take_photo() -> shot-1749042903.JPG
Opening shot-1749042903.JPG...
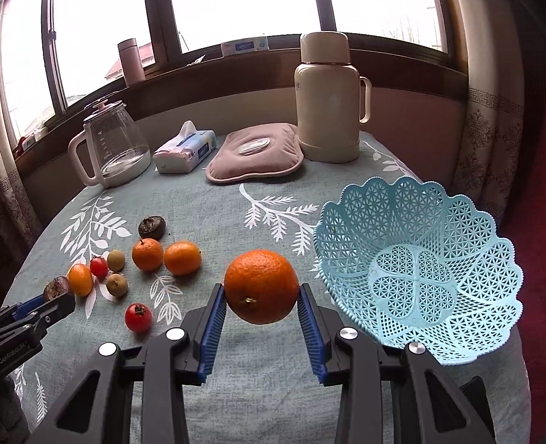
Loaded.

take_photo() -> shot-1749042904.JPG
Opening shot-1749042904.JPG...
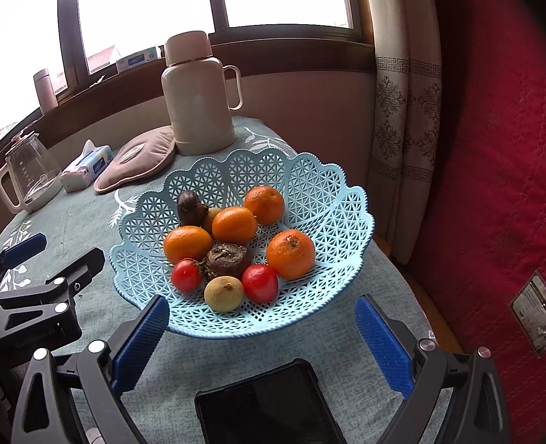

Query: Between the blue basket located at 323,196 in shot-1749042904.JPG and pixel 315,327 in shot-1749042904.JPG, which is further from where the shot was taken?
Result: That would be the blue basket located at 323,196 in shot-1749042904.JPG.
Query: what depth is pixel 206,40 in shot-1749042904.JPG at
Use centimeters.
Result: Maybe 31.3 centimeters.
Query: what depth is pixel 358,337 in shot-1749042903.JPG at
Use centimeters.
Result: Somewhere near 7.4 centimeters.
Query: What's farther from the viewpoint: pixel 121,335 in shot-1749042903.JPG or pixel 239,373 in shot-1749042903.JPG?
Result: Pixel 121,335 in shot-1749042903.JPG is more distant.
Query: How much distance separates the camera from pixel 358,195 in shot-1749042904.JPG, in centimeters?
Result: Around 18.3 centimeters.
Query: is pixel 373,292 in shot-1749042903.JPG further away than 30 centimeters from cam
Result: no
